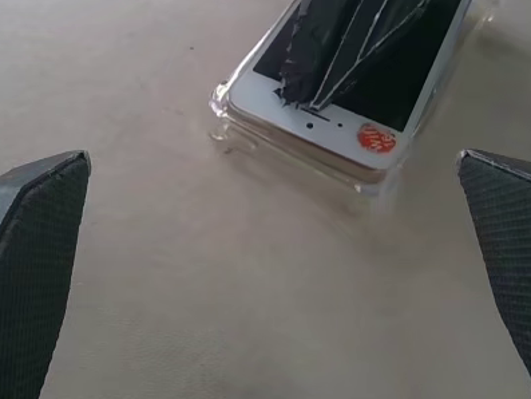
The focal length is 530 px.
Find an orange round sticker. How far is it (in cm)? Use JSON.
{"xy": [376, 138], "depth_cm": 15.1}
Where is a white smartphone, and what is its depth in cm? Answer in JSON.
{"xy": [340, 116], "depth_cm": 15.5}
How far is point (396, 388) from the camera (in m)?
0.109
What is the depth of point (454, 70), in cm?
18.1
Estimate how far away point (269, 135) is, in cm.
15.7
